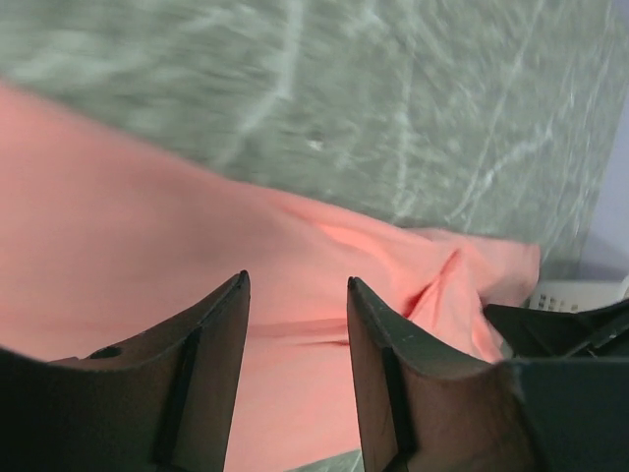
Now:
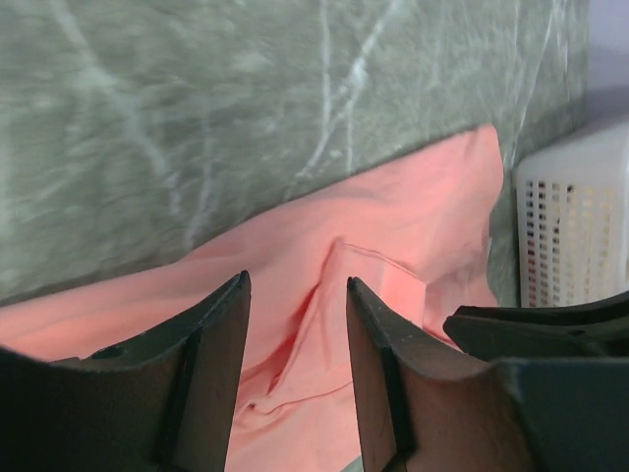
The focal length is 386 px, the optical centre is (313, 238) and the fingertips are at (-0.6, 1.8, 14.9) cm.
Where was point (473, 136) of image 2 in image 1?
[526, 247]
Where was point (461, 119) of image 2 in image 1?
[520, 234]
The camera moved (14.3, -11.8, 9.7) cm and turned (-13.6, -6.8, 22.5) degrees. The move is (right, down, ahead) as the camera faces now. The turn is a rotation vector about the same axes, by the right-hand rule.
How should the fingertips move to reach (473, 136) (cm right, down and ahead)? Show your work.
Match in image 1: (526, 247)
Lens distortion: small
Corrected for the turn = (526, 247) rotated by (13.6, 6.8, -22.5) degrees = (569, 49)
Disparity in x = 569 - 473 = 96 px
Pixels from centre = 569 - 313 = 256 px
Depth = (focal length * move right - pixels from centre * move ahead) / disparity = (386 * 14.3 - 256 * 9.7) / 96 = (5519.8 - 2483.2) / 96 = 3036.6 / 96 = 31.6 cm
Right of the camera ≈ 13.3 cm
Down from the camera ≈ -8.5 cm
Offset = (right, down, depth) - fingertips = (13.3, -8.5, 31.6) - (-0.6, 1.8, 14.9) = (13.9, -10.3, 16.7) cm
Between the fingers? no
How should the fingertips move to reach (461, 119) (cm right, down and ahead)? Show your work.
Match in image 1: (520, 234)
Lens distortion: small
Corrected for the turn = (520, 234) rotated by (13.6, 6.8, -22.5) degrees = (558, 37)
Disparity in x = 558 - 461 = 97 px
Pixels from centre = 558 - 313 = 245 px
Depth = (focal length * move right - pixels from centre * move ahead) / disparity = (386 * 14.3 - 245 * 9.7) / 97 = (5519.8 - 2376.5) / 97 = 3143.3 / 97 = 32.4 cm
Right of the camera ≈ 12.6 cm
Down from the camera ≈ -10.1 cm
Offset = (right, down, depth) - fingertips = (12.6, -10.1, 32.4) - (-0.6, 1.8, 14.9) = (13.2, -11.9, 17.5) cm
Between the fingers? no
